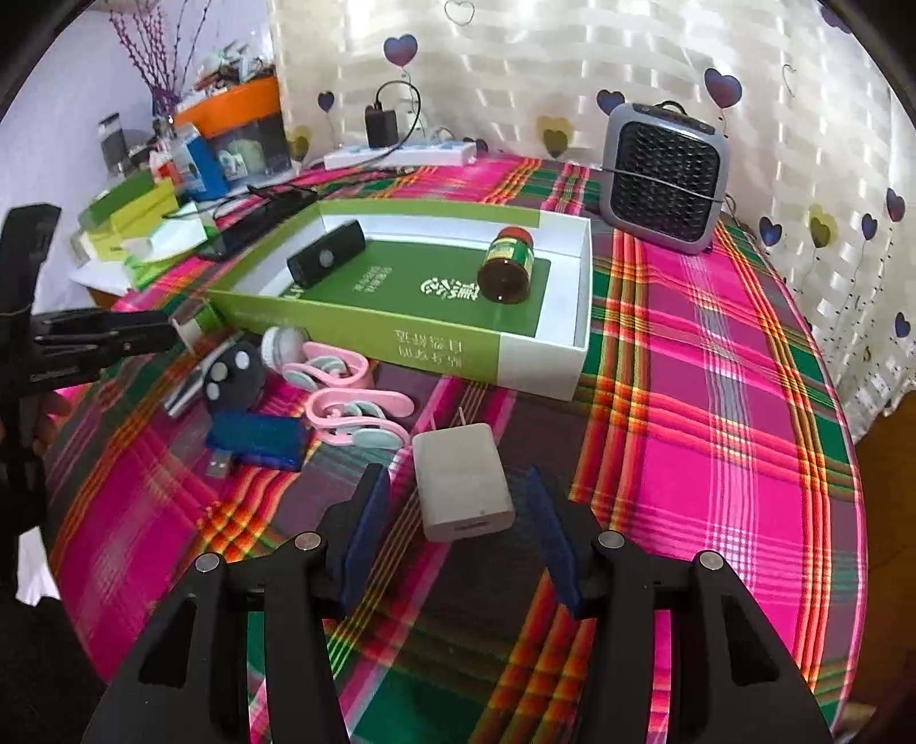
### If the green box lid were in the middle of the frame, which direction, right or left, would the camera turn to put the grey fan there instead? Answer in JSON.
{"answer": "right"}

### Which sideways nudge to the black remote is the risky one with the grey fan nearby, left or right from the camera's view? Answer in JSON.
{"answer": "right"}

### If someone who confuses left with right were asked to point at the object on the right here, which would they point at, the green box lid or the brown bottle @ (508, 265)? Answer in JSON.
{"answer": "the green box lid"}

### Assuming the lens faces north, is the brown bottle @ (508, 265) east or west of the black remote? Answer in JSON.
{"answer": "east"}

